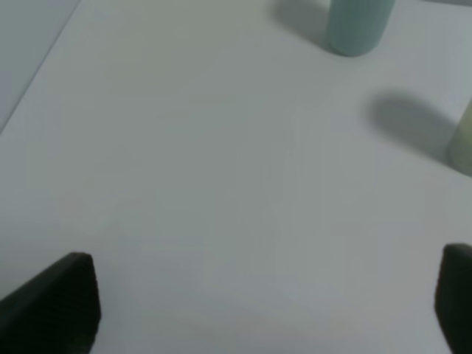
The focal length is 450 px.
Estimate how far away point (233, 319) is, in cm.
29.7
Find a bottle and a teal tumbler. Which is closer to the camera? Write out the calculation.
Bottle: at (459, 150), depth ≈ 36.9 cm
Teal tumbler: at (358, 21), depth ≈ 43.4 cm
Compare the depths: 36.9 < 43.4
Closer: bottle
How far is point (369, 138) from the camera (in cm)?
40.3
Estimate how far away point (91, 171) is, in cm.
37.5
